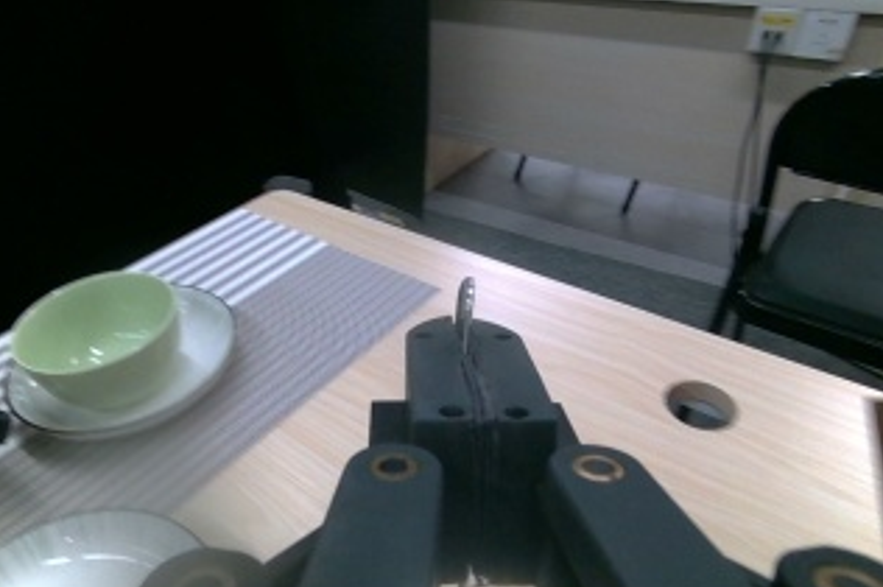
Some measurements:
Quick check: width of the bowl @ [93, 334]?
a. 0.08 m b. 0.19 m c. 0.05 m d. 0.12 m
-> d
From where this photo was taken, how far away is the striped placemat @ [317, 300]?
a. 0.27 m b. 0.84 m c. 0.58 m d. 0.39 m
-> c
